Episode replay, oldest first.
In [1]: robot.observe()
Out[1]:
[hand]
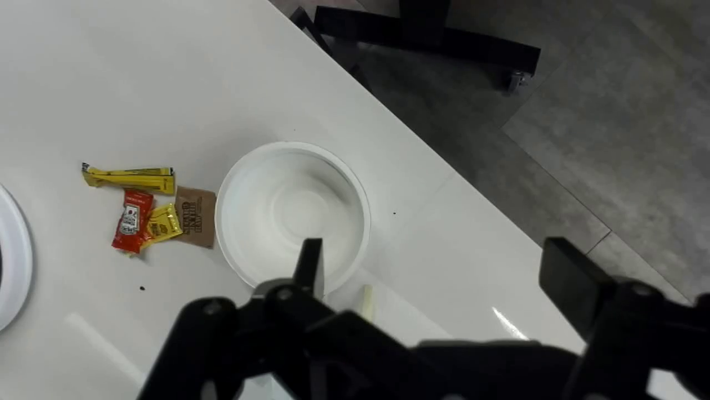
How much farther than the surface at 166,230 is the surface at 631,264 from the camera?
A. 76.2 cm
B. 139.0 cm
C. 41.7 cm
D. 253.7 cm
A
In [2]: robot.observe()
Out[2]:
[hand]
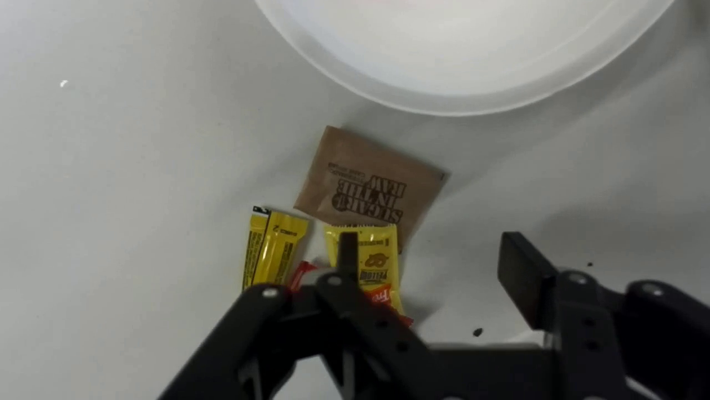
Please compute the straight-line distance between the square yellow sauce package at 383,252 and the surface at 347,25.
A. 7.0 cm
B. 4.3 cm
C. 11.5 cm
C
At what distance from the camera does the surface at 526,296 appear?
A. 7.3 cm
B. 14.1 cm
B
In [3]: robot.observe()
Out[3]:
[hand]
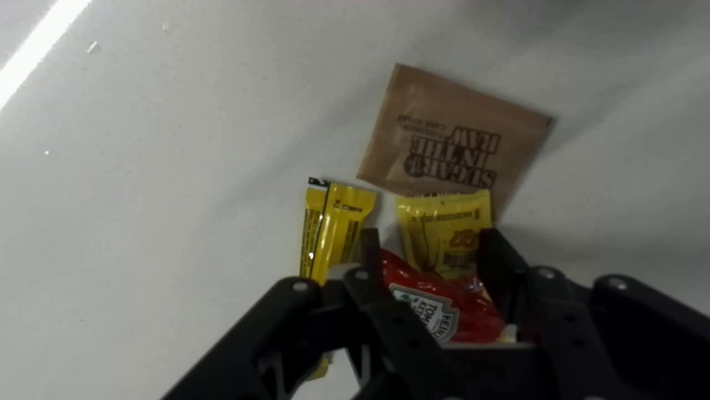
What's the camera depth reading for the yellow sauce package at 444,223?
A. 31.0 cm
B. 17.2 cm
B
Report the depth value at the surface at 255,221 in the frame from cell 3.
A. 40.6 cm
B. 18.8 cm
B
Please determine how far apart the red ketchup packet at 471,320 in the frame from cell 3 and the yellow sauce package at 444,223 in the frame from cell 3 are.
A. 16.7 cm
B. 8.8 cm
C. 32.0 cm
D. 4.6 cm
D
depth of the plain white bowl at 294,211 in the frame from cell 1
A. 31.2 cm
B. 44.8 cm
B
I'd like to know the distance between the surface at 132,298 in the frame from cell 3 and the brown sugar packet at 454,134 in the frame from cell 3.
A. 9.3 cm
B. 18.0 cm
B
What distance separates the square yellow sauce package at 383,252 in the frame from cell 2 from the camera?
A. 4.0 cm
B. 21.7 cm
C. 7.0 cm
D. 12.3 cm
B
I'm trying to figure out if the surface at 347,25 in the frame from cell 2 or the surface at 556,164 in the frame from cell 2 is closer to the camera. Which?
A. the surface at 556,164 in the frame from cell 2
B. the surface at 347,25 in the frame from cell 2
B
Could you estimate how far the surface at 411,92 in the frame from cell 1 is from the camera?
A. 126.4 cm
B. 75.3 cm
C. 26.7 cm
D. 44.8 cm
A
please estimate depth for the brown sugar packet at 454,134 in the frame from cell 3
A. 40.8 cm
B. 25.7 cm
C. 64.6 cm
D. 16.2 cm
D
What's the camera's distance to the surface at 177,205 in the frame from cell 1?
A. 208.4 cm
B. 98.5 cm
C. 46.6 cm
C
